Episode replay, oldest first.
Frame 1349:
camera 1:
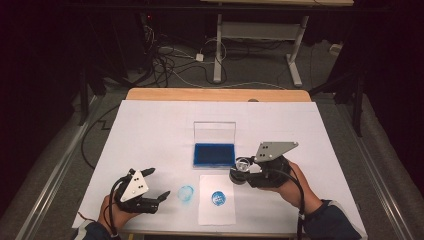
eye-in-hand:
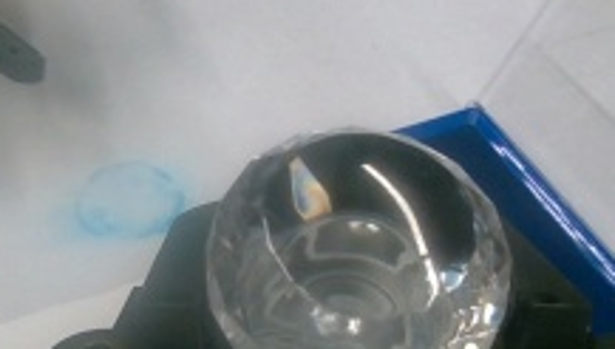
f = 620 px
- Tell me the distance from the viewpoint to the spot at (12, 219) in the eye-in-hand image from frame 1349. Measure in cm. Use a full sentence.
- The distance from the camera to the spot at (12, 219) in the eye-in-hand image from frame 1349 comes out to 26.4 centimetres.
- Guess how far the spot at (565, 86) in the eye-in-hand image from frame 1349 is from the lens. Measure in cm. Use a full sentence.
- From the lens, the spot at (565, 86) in the eye-in-hand image from frame 1349 is about 31.2 centimetres away.
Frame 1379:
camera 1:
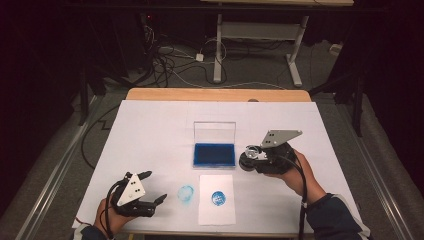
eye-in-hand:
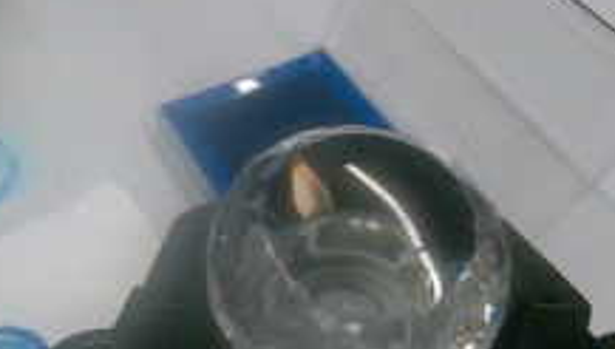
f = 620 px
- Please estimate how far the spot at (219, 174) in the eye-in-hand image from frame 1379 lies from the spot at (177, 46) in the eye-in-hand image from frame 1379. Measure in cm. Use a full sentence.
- distance from the spot at (219, 174) in the eye-in-hand image from frame 1379 to the spot at (177, 46) in the eye-in-hand image from frame 1379 is roughly 9.9 centimetres
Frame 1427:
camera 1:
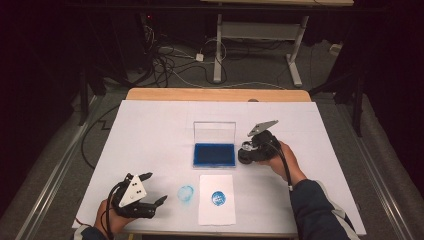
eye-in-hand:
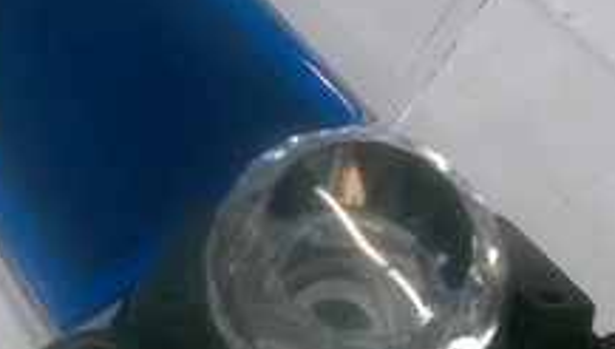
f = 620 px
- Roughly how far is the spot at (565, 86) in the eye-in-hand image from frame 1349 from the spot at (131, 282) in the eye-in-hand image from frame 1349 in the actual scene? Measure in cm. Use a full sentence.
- Measured in 3D, the distance from the spot at (565, 86) in the eye-in-hand image from frame 1349 to the spot at (131, 282) in the eye-in-hand image from frame 1349 is 22.6 centimetres.
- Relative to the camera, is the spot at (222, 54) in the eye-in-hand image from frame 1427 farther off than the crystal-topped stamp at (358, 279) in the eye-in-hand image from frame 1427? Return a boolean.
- true
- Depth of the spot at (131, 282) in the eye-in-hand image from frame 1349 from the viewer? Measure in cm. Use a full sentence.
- The range from the camera to the spot at (131, 282) in the eye-in-hand image from frame 1349 is 24.7 centimetres.
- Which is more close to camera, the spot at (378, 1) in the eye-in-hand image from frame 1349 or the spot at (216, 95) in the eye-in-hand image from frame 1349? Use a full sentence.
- Comparing the spot at (378, 1) in the eye-in-hand image from frame 1349 and the spot at (216, 95) in the eye-in-hand image from frame 1349, the smaller distance from the camera belongs to the spot at (216, 95) in the eye-in-hand image from frame 1349.
